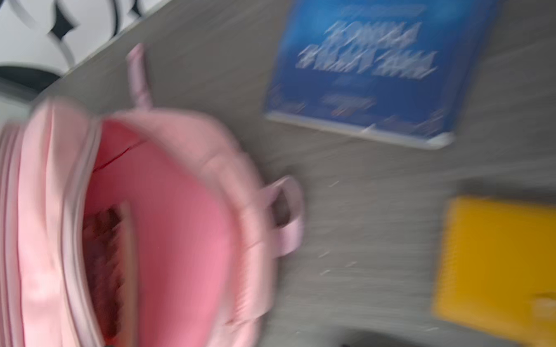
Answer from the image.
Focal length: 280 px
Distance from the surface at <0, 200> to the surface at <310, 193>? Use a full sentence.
As the crow flies, the surface at <310, 193> to the surface at <0, 200> is 9.8 inches.

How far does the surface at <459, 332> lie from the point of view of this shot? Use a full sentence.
Measured from the camera, the surface at <459, 332> is 7.9 inches away.

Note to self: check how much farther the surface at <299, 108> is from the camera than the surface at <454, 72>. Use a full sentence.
Relative to the camera, the surface at <299, 108> is deeper than the surface at <454, 72> by 1.5 inches.

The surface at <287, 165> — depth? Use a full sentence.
The surface at <287, 165> appears at a camera distance of 10.7 inches.

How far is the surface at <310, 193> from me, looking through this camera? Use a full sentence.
The distance between the lens and the surface at <310, 193> is 10.2 inches.

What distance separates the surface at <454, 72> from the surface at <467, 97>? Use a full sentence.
distance from the surface at <454, 72> to the surface at <467, 97> is roughly 0.7 inches

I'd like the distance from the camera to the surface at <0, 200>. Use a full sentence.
The depth of the surface at <0, 200> is 6.8 inches.

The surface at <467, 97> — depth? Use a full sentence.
Along the camera's viewing axis, the surface at <467, 97> is 8.9 inches out.

